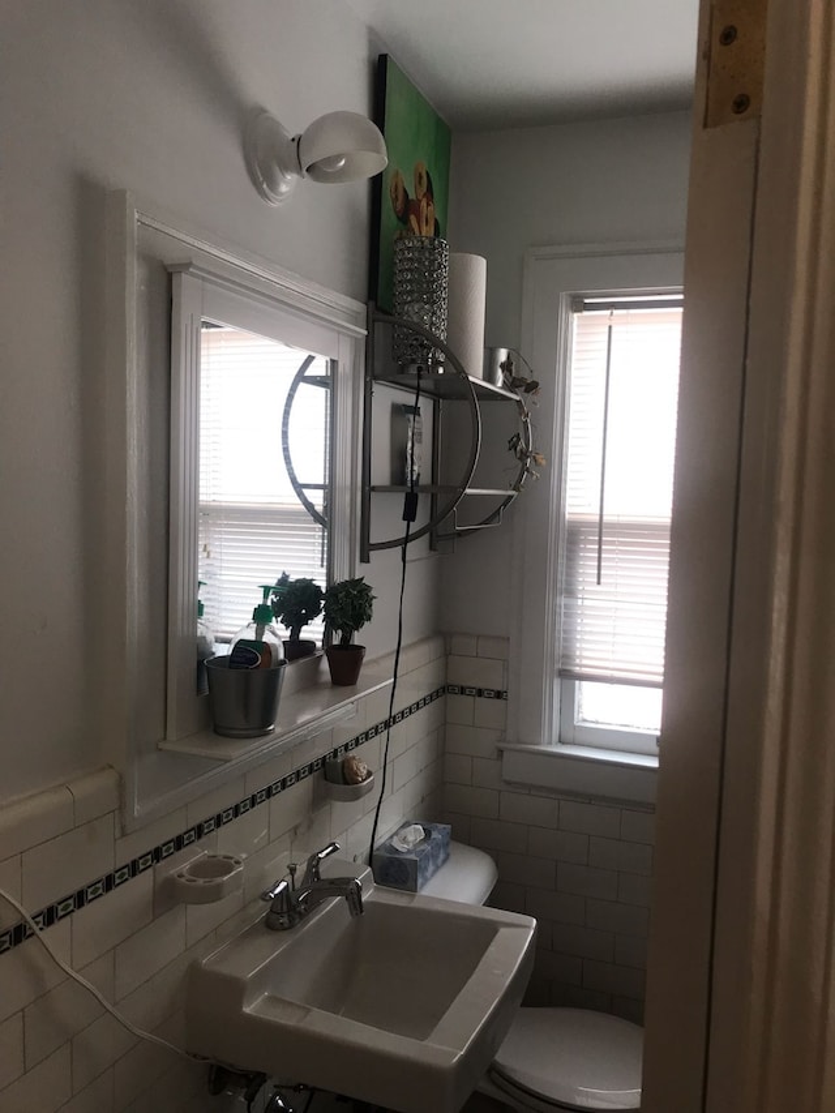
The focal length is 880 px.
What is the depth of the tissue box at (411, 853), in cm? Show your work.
Edge pixels: (373, 857), (448, 857)
Physical size ≈ 17.3 cm
Size in the image = 448 − 373 = 75 px
Depth = focal length × physical size / size in the image = 880 × 17.3 / 75 = 203.0 cm
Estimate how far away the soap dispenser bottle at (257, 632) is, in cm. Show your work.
Edge pixels: (265, 584), (265, 667)
Physical size ≈ 13.5 cm
Size in the image = 667 − 584 = 83 px
Depth = focal length × physical size / size in the image = 880 × 13.5 / 83 = 143.1 cm
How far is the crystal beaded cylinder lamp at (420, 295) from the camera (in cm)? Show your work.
Edge pixels: (421, 236), (417, 368)
Physical size ≈ 28.8 cm
Size in the image = √((421 − 417)² + (368 − 236)²) = 132 px
Depth = focal length × physical size / size in the image = 880 × 28.8 / 132 = 192.0 cm
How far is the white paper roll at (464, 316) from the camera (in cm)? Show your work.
Edge pixels: (470, 254), (466, 374)
Physical size ≈ 28.2 cm
Size in the image = √((470 − 466)² + (374 − 254)²) = 120 px
Depth = focal length × physical size / size in the image = 880 × 28.2 / 120 = 206.8 cm
